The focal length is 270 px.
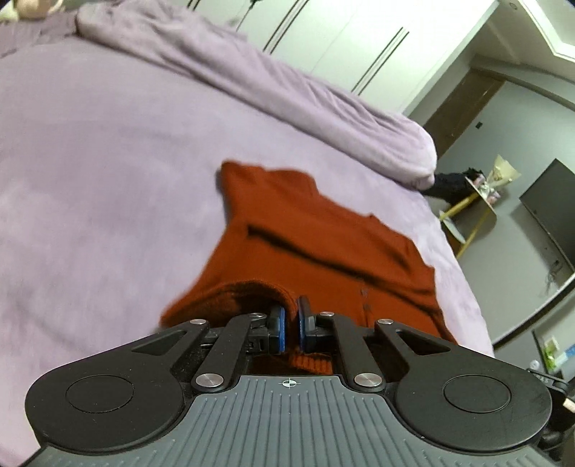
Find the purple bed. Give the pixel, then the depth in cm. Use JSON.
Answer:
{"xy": [107, 179], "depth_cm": 26.6}

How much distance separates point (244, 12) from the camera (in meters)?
1.51

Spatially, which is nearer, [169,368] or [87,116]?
[169,368]

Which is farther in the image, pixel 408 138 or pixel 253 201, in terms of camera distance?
pixel 408 138

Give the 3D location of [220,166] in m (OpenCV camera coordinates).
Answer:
(-0.111, -0.117, 0.417)

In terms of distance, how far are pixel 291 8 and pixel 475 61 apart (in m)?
2.98

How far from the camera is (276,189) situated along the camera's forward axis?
1.368 feet

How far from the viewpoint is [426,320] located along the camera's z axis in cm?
41.3

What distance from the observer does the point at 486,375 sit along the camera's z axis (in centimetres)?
5.2

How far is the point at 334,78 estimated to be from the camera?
1.88m

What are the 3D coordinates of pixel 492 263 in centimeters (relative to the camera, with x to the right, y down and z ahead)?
(169.1, 21.2, 175.5)

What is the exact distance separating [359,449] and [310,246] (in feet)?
1.06

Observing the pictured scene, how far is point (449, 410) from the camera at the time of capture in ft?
0.14

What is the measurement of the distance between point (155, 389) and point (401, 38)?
2.43 metres

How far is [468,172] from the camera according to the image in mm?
2136

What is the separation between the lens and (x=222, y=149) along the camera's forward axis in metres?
0.46

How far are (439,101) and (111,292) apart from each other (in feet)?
14.31

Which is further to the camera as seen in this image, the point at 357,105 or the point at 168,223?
the point at 357,105
